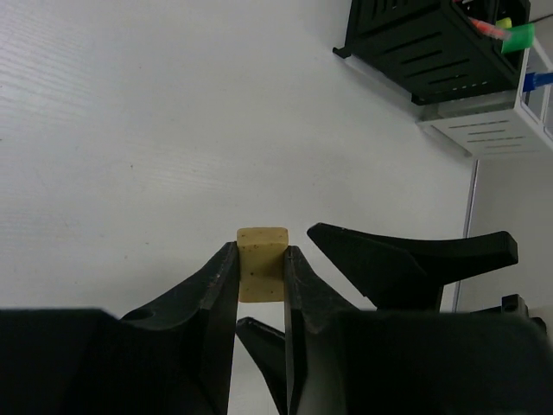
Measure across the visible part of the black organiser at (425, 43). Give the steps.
Actual size ≈ 22.5 cm
Edge pixels: (334, 52), (523, 52)
Apparent size = 523 - 334 = 189 px
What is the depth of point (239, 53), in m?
0.321
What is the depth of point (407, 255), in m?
0.208
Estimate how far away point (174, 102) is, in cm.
28.9
